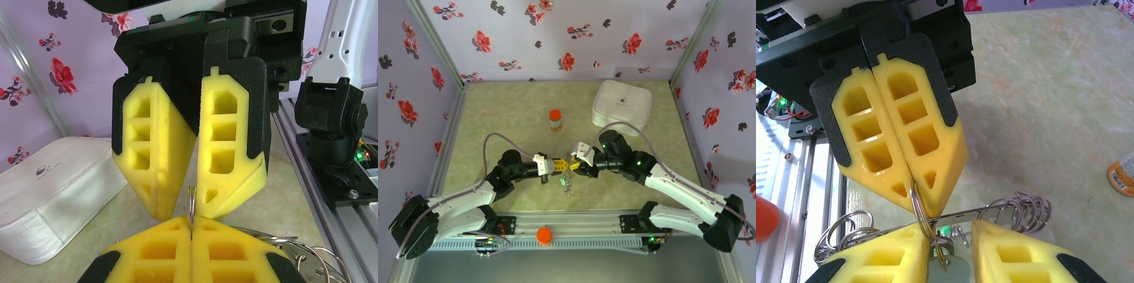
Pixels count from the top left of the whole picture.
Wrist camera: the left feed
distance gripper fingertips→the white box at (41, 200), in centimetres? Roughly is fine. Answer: 37 cm
